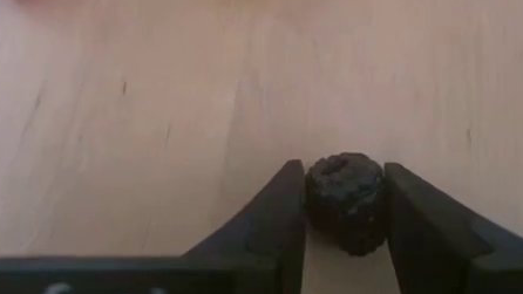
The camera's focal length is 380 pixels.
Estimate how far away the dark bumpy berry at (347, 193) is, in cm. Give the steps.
Real span ~ 2.5 cm
Edges: (347, 154), (347, 251)
Span in pixels = 251 - 154 = 97 px
Distance from the camera = focal length * real span / span in pixels = 380 * 2.5 / 97 = 9.8 cm
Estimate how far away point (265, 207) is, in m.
0.074
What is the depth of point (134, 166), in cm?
11.2
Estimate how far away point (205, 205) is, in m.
0.111
